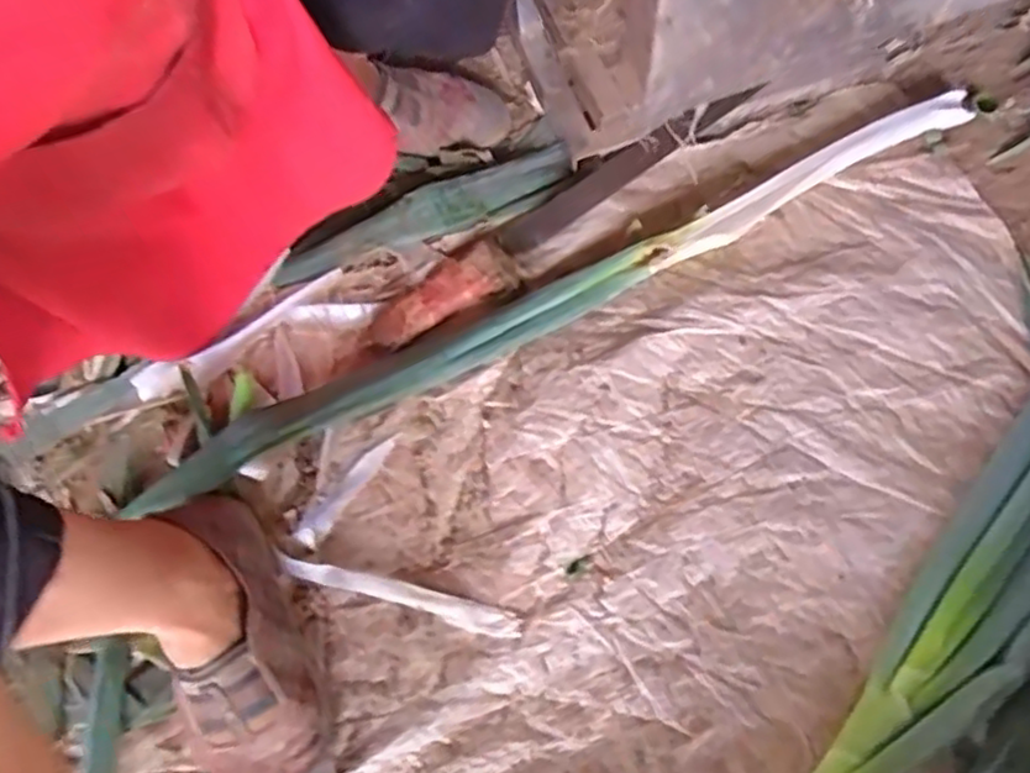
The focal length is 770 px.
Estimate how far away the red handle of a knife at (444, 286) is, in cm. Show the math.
Edges: (367, 333), (513, 260)
Actual size parallel to the image plane ~ 13.7 cm
Apparent size = sqrt((513 - 367)**2 + (333 - 260)**2) = 163 px
Distance = focal length * actual size / apparent size = 770 * 13.7 / 163 = 64.7 cm
